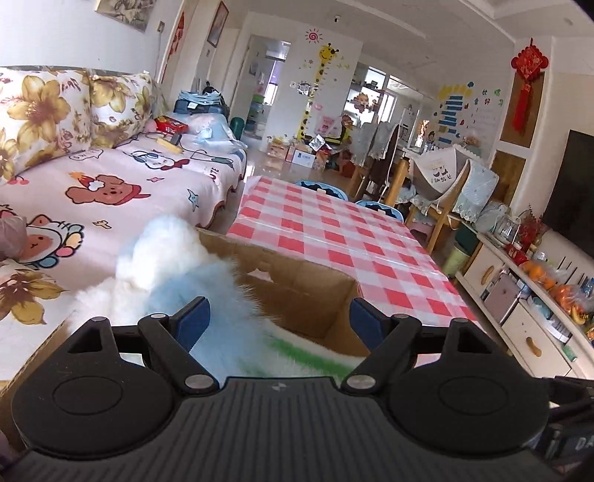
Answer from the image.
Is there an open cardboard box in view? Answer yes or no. Yes
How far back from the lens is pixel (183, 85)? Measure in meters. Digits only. 2.26
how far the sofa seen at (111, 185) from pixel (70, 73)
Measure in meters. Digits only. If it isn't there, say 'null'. 0.47
